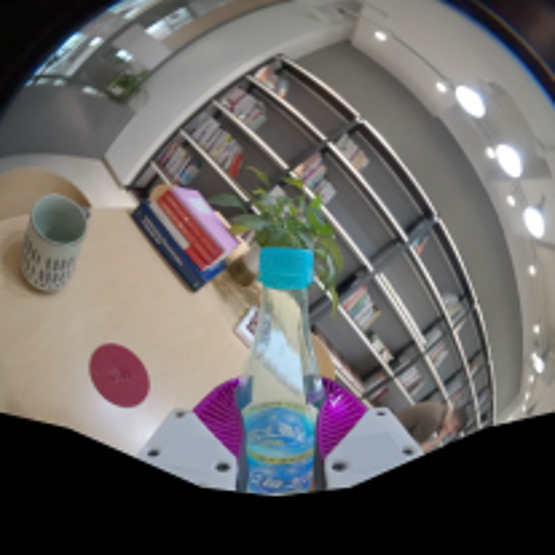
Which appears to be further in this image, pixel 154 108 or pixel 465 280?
pixel 465 280

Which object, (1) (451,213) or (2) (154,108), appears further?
(1) (451,213)

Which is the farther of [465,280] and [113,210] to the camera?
[465,280]

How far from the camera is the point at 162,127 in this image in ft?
5.335

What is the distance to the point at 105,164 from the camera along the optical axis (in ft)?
5.719

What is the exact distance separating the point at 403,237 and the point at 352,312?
2.699 ft

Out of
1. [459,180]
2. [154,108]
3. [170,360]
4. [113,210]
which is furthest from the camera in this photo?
[459,180]

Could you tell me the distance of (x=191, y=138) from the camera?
5.707 feet

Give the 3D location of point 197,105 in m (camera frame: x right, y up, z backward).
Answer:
(-0.730, 1.574, -1.604)

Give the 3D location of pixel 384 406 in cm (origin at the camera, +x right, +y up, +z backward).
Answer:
(141.6, -168.3, -250.1)

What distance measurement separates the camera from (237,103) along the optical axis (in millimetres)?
1690

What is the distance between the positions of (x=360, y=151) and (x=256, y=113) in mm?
988

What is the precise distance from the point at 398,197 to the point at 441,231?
0.538 meters

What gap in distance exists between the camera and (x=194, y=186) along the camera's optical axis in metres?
2.124

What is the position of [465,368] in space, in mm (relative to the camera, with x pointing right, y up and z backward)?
(2350, -1117, -2011)

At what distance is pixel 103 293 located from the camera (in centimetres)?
28.2

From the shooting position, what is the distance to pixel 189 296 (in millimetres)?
479

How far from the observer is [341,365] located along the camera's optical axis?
2149 mm

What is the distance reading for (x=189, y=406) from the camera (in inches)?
11.24

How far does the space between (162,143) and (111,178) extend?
641mm

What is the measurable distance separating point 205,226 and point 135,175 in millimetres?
2073

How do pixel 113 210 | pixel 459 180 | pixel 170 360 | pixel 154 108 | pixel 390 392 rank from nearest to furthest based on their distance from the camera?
pixel 170 360 < pixel 113 210 < pixel 154 108 < pixel 459 180 < pixel 390 392

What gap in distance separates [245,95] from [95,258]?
215.1 centimetres
